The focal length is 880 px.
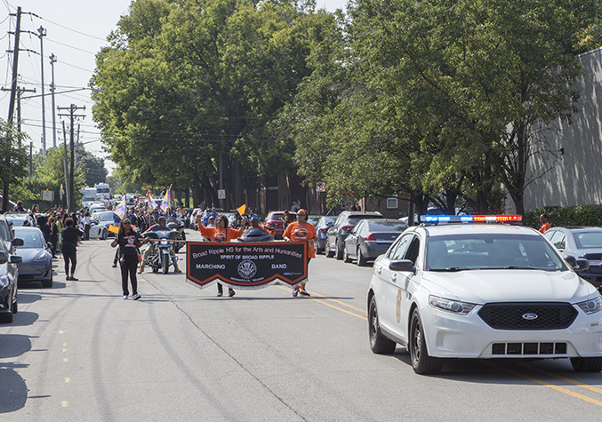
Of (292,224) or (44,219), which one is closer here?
(292,224)

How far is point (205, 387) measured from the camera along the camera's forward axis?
870 centimetres

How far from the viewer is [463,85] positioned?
1144 inches

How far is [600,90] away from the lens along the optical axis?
31.5 meters

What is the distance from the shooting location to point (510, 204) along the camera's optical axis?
135 feet

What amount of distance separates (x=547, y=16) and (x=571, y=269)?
2077cm

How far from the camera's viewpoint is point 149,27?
74.3 meters

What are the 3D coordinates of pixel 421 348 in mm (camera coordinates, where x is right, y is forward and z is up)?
(1243, 9107, -1428)

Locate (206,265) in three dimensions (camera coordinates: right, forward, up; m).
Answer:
(-2.09, 19.43, -1.20)

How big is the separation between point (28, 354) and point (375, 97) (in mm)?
27318

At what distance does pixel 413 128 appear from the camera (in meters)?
31.8

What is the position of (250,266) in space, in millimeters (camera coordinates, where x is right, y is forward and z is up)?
(-1127, 19489, -1245)

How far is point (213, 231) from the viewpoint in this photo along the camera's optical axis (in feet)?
66.6

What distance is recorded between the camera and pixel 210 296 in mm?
19619

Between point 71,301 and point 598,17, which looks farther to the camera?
point 598,17

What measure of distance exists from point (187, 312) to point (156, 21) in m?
61.1

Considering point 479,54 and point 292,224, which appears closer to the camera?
point 292,224

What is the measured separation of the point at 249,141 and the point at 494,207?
1236 inches

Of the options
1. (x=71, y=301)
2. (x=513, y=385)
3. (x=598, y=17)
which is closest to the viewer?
(x=513, y=385)

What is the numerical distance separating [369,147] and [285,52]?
32069 mm

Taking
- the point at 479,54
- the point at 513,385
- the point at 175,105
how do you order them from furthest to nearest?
the point at 175,105
the point at 479,54
the point at 513,385

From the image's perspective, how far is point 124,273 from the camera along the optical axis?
60.7ft

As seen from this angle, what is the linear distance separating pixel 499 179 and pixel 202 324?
21.2 metres
